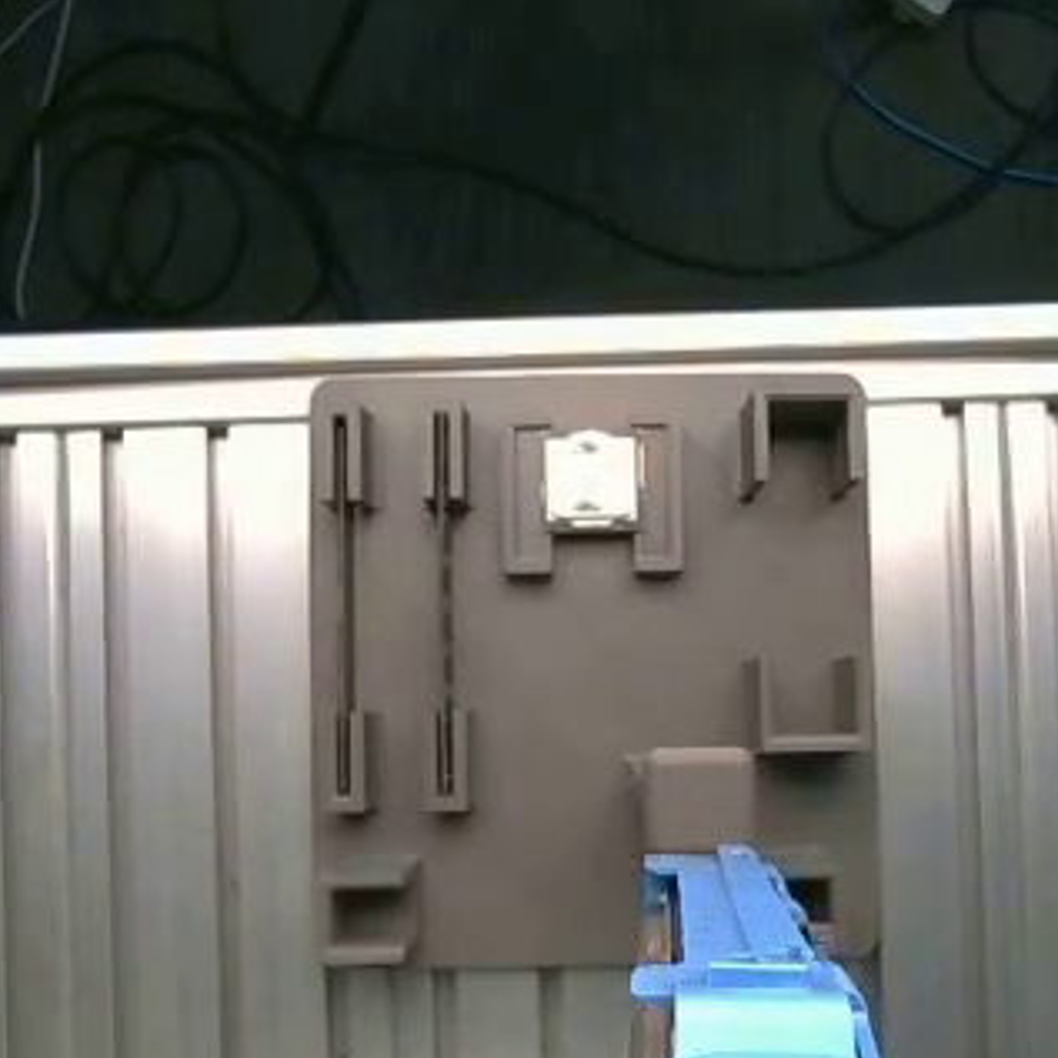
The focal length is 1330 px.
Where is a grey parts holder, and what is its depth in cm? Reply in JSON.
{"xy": [589, 589], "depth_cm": 48.2}
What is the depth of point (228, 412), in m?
0.492
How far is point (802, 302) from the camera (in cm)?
128.7
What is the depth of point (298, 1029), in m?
0.485
